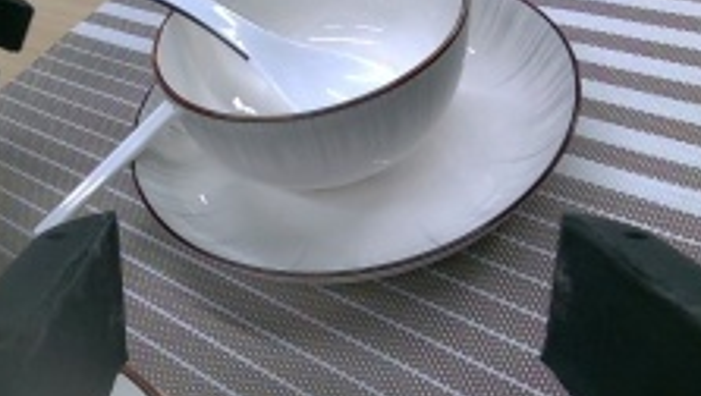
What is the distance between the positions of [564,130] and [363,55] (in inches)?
3.31

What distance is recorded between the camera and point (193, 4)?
26.5 centimetres

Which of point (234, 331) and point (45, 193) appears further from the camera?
point (45, 193)

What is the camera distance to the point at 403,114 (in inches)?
8.78

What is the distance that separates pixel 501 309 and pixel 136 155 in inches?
6.00

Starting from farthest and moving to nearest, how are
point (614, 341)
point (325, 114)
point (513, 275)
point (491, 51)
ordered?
point (491, 51), point (513, 275), point (325, 114), point (614, 341)

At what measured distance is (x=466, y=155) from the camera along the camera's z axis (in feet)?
0.921

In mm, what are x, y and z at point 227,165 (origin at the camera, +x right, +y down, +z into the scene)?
(-44, -12, 240)

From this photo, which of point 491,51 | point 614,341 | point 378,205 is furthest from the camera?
point 491,51

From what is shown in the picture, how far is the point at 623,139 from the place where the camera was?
28.2 centimetres

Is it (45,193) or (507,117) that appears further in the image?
(45,193)

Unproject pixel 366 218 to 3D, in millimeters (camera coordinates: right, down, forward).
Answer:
(5, 8, 265)

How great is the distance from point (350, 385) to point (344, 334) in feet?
0.064

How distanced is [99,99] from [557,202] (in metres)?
0.242

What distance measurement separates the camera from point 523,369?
22.4cm

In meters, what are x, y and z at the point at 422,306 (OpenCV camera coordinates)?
(0.025, 0.038, 0.245)

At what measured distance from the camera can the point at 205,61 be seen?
267 millimetres

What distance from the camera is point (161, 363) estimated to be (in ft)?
0.802

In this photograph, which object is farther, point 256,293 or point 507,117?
point 507,117

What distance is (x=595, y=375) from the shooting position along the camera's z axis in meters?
0.092

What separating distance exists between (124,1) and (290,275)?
0.939 ft

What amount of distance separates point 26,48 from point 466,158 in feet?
0.965

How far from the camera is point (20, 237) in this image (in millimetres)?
301
